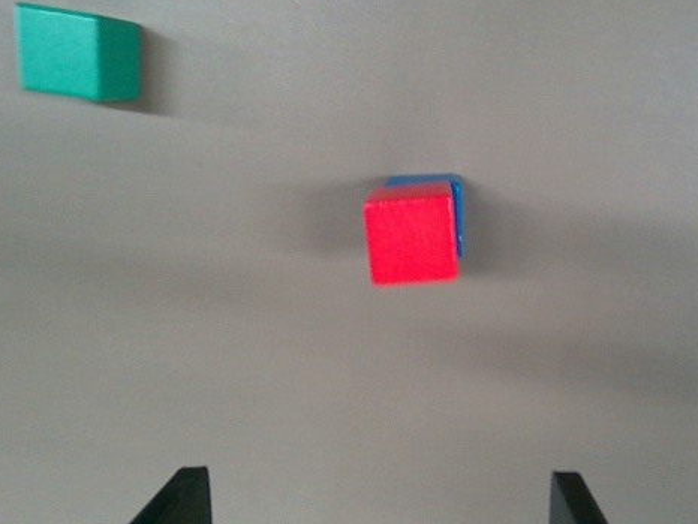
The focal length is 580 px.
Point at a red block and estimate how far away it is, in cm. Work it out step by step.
Location: (412, 234)
Edges: (366, 239), (454, 231)
Size in pixels = √((454 - 366)² + (239 - 231)²) = 88 px
Physical size ≈ 4.9 cm
Distance from the camera = focal length · physical size / size in pixels = 580 · 4.9 / 88 = 32.3 cm
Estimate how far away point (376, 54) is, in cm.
38.2
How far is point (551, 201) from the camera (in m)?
0.406
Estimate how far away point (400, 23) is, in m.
0.376
